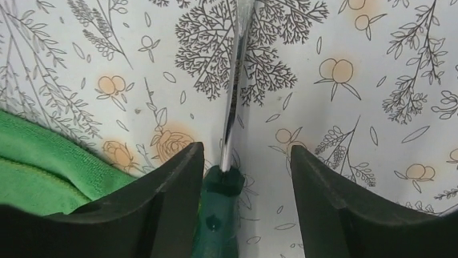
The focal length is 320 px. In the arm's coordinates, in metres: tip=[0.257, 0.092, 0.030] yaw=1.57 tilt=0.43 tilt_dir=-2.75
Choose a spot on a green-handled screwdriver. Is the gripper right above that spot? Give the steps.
Green-handled screwdriver: pixel (211, 238)
Spot straight below the gripper: (253, 132)
Gap right in the image ≈ -0.018 m
Gap up in the image ≈ -0.052 m
Image right, in the arm's axes = (cos(yaw), sin(yaw)) = (cos(1.57), sin(1.57)) = (0.001, 1.000)
Image up, in the arm's axes = (-sin(yaw), cos(yaw)) = (-1.000, 0.001)
Move = gap right × image right + gap up × image up = -0.018 × (0.001, 1.000) + (-0.052) × (-1.000, 0.001) = (0.052, -0.018) m
Goal = tip + move = (0.257, 0.092) + (0.052, -0.018) = (0.309, 0.074) m
Distance to move = √(0.052² + (-0.018)²) = 0.055 m
Lined up (within 0.02 m)? 0.055 ≥ 0.02, so no
